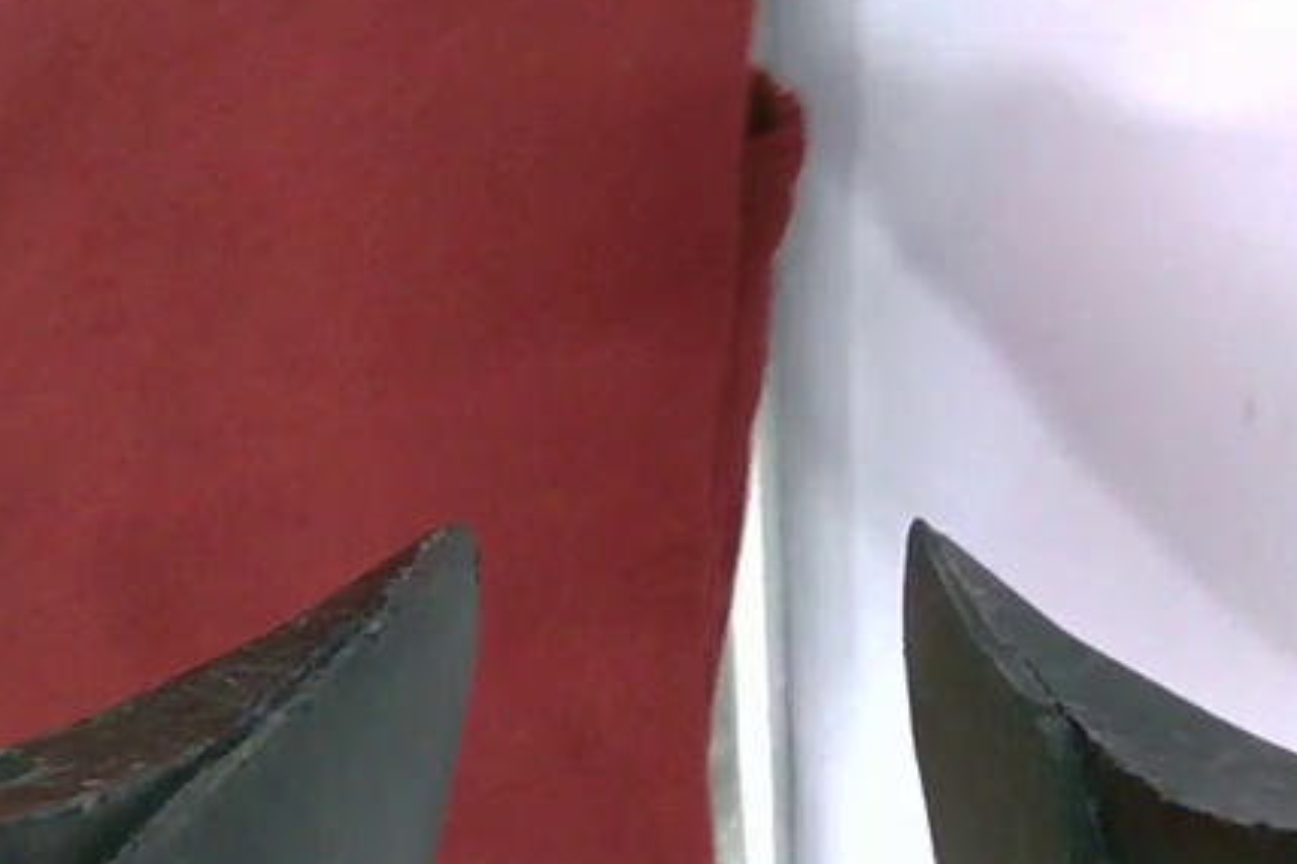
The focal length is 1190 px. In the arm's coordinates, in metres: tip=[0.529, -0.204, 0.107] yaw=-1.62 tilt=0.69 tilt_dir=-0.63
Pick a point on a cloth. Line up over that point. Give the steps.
Cloth: pixel (234, 216)
Going straight down, the gripper lands at: (542, 407)
Gap right in the image ≈ -0.046 m
Gap up in the image ≈ 0.036 m
Image right, in the arm's axes = (cos(yaw), sin(yaw)) = (cos(-1.62), sin(-1.62)) = (-0.049, -0.999)
Image up, in the arm's axes = (-sin(yaw), cos(yaw)) = (0.999, -0.049)
Move = gap right × image right + gap up × image up = -0.046 × (-0.049, -0.999) + 0.036 × (0.999, -0.049) = (0.038, 0.044) m
Target = tip + move = (0.529, -0.204) + (0.038, 0.044) = (0.567, -0.160) m
Length of the move = √(0.038² + 0.044²) = 0.058 m
Lined up before moving (within 0.02 m)? 0.058 ≥ 0.02, so no
